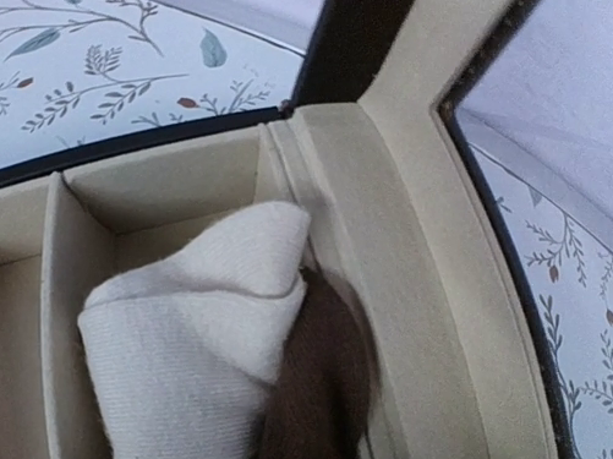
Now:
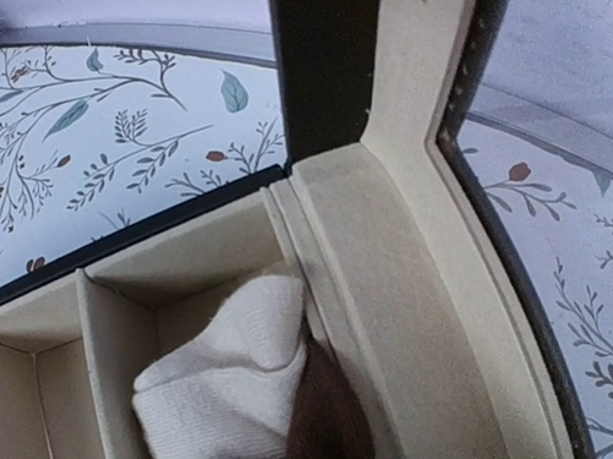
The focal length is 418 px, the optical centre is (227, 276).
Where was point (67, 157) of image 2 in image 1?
[30, 79]
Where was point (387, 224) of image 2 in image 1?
[376, 174]
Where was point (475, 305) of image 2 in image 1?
[455, 247]
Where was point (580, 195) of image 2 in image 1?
[516, 202]
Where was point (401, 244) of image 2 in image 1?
[388, 192]
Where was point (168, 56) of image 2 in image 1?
[150, 4]
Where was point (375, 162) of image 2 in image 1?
[368, 121]
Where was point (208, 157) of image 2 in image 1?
[179, 102]
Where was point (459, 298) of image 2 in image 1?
[438, 243]
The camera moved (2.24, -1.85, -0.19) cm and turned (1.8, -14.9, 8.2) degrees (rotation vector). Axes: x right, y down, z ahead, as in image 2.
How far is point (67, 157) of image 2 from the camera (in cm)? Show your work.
Same point in image 1: (30, 79)
Lens distortion: too large to triangulate
Depth: about 20.6 cm
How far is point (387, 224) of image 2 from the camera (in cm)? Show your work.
Same point in image 1: (376, 174)
Lens distortion: too large to triangulate
Depth: about 9.0 cm
